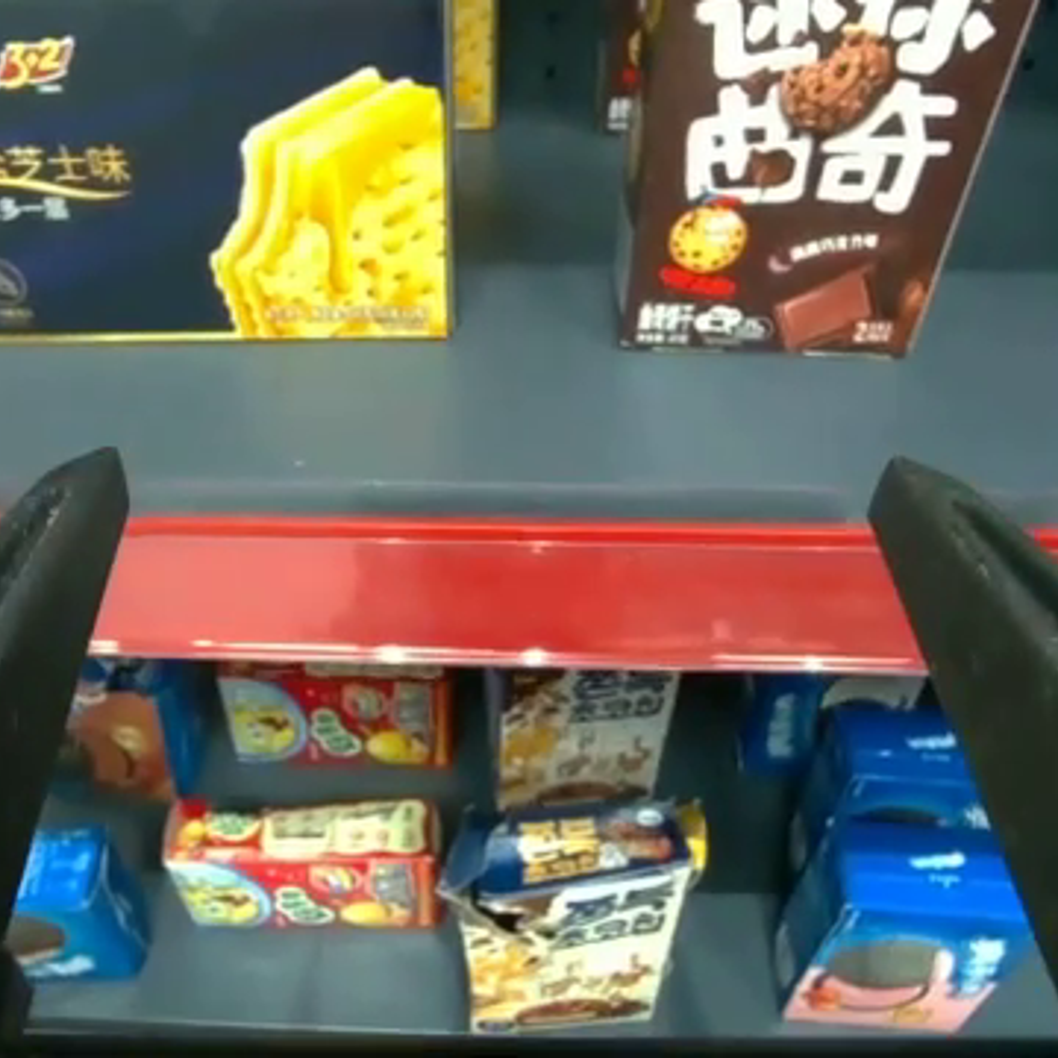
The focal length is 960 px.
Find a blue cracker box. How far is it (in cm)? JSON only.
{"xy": [177, 151], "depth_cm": 27.4}
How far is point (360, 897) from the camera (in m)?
0.565
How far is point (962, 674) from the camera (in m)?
0.103
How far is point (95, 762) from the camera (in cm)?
61.6
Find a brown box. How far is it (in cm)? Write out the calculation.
Position in the image: (818, 101)
Edge pixels: (629, 169), (970, 178)
Size in pixels = √((970 - 629)² + (178 - 169)²) = 341 px
Real size ≈ 9.3 cm
Distance = focal length · real size / size in pixels = 960 · 9.3 / 341 = 26.2 cm
